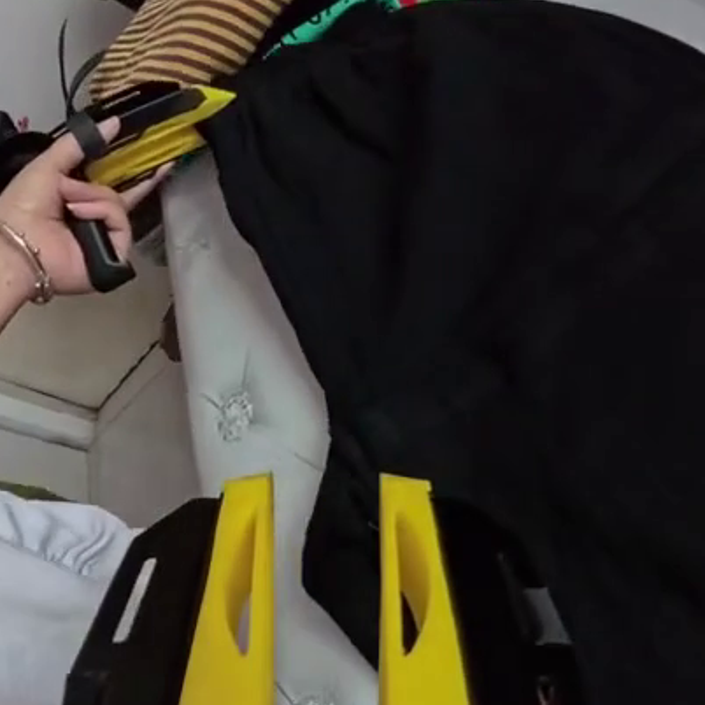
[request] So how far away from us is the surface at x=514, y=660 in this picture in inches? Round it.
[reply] about 3 inches
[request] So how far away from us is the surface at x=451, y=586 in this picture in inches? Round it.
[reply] about 3 inches
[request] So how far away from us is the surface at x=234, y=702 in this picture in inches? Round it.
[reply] about 2 inches
